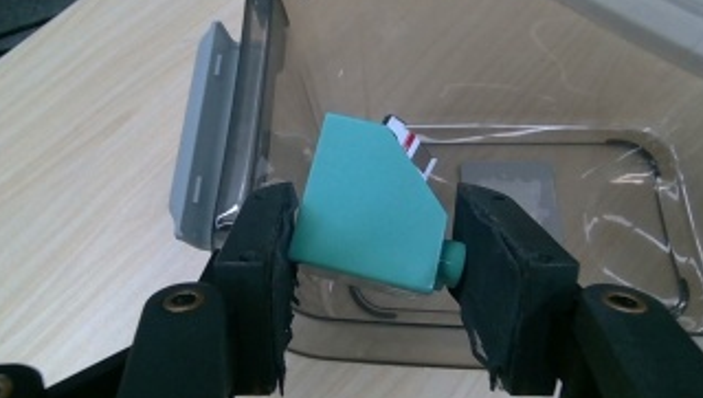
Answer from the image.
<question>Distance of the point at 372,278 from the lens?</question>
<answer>9.6 centimeters</answer>
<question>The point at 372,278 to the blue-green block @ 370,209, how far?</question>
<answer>1.5 centimeters</answer>
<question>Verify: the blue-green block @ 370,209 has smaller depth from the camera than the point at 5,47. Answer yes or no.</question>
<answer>yes</answer>
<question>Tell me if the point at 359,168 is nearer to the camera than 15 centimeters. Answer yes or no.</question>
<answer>yes</answer>
